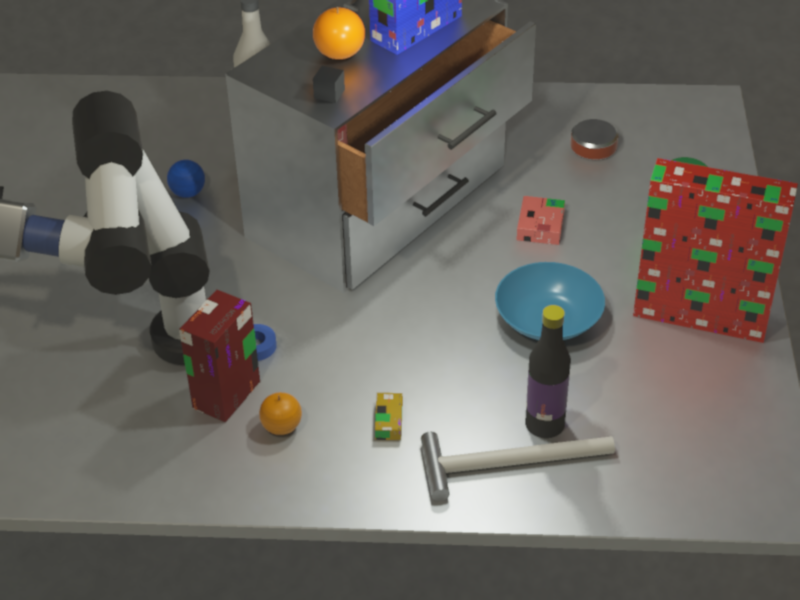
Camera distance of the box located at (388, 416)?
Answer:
About 7.2 feet
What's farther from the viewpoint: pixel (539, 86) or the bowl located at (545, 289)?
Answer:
Pixel (539, 86)
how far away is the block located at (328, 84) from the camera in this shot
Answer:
About 7.3 feet
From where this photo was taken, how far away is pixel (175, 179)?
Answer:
About 8.4 feet
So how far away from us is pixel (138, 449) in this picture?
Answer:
About 7.2 feet
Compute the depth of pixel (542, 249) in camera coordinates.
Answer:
About 8.2 feet
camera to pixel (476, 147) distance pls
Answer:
About 8.3 feet
